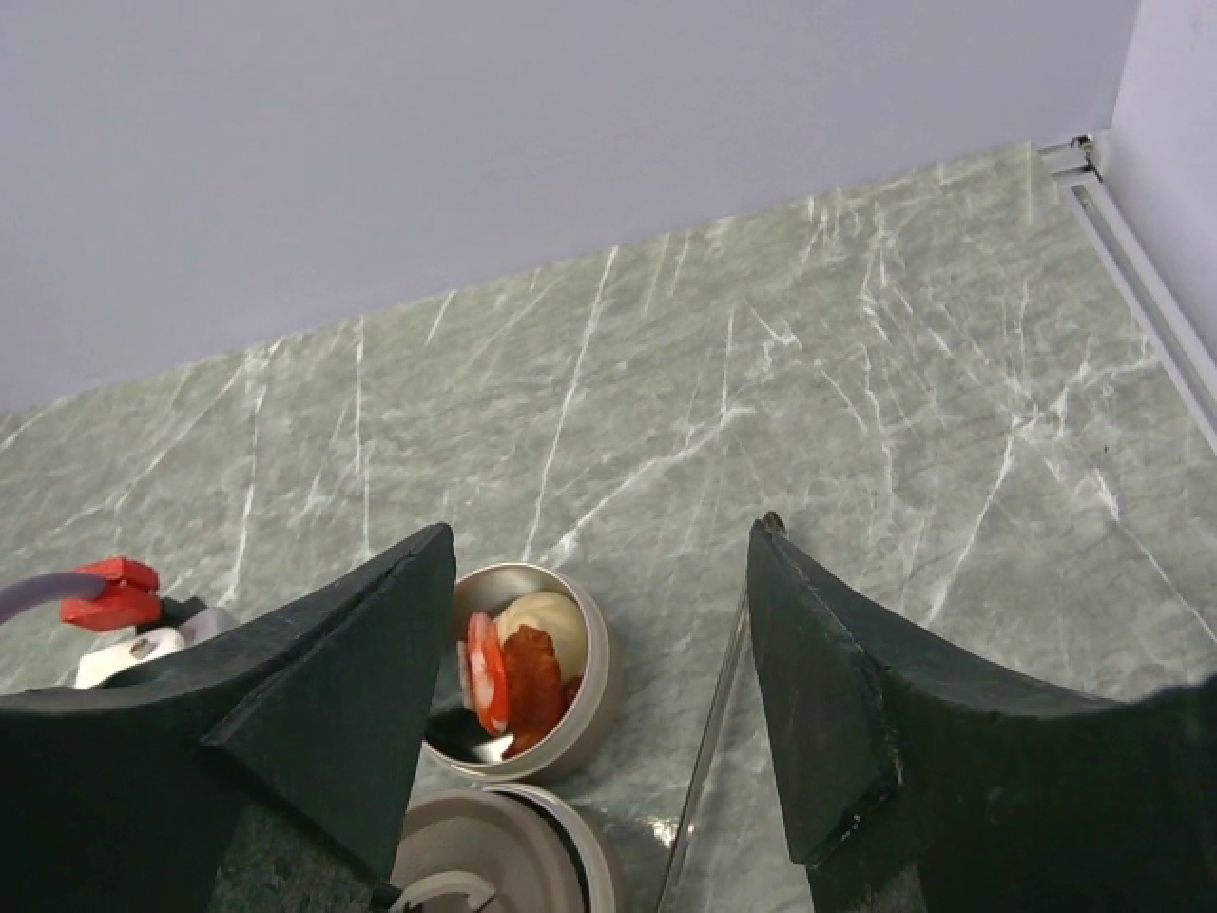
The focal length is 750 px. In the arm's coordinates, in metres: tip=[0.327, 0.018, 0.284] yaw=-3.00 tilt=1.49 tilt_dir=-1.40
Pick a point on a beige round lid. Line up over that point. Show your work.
Beige round lid: pixel (476, 845)
Where the gripper would land: (790, 797)
Error right in the picture ~ -0.136 m
Error up in the picture ~ -0.025 m
Picture right, in the arm's axes = (cos(yaw), sin(yaw)) = (cos(-3.00), sin(-3.00)) = (-0.990, -0.141)
Picture up, in the arm's axes = (-sin(yaw), cos(yaw)) = (0.141, -0.990)
Move = error right * picture right + error up * picture up = -0.136 * (-0.990, -0.141) + (-0.025) * (0.141, -0.990) = (0.131, 0.044) m
New position = tip + move = (0.327, 0.018) + (0.131, 0.044) = (0.458, 0.062) m
Length of the move = sqrt(0.131**2 + 0.044**2) = 0.138 m
Lined up already (within 0.02 m)? 0.138 >= 0.02, so no
